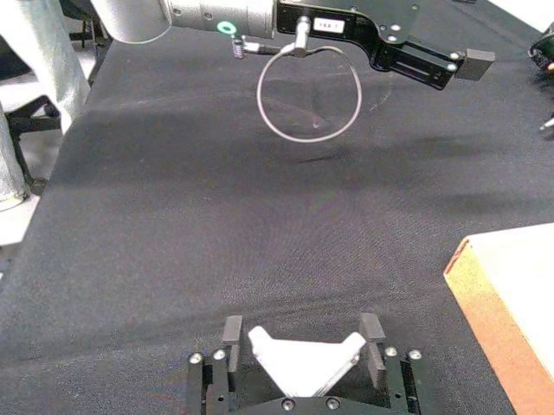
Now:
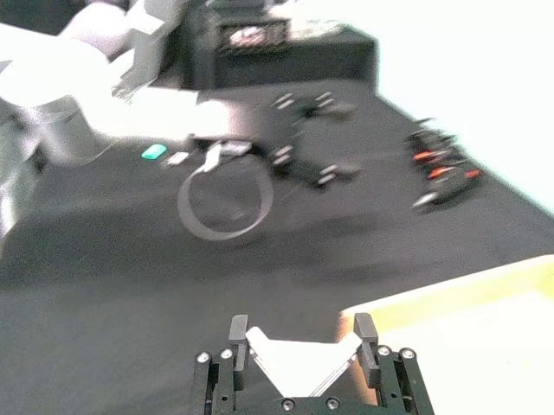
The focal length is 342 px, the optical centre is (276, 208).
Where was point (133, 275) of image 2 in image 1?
[197, 182]
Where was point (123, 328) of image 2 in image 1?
[186, 238]
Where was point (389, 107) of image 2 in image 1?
[503, 12]
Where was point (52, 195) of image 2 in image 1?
[109, 95]
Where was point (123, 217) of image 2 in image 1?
[184, 120]
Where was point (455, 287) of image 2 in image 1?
out of view
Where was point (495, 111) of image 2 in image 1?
out of view
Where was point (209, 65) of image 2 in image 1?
out of view
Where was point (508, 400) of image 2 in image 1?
out of view
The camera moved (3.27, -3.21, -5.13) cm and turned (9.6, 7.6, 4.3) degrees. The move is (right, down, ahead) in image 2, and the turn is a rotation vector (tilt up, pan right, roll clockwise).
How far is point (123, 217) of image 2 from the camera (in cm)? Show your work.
Match in image 1: (184, 120)
Lens distortion: small
Corrected for the turn = (184, 120) rotated by (-9.6, -7.6, -4.3) degrees = (132, 185)
Parallax in y = 185 - 217 = -32 px
Pixels from centre = 185 - 208 = -23 px
Depth = (focal length * move down - pixels from centre * move ahead) / parallax = (342 * (-3.21) - (-23) * (-5.13)) / (-32) = (-1097.82 - 117.99) / (-32) = -1215.81 / (-32) = 38.0 cm
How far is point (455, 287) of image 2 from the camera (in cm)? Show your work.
Match in image 1: out of view, so can't triangulate
Depth ~ 26.8 cm
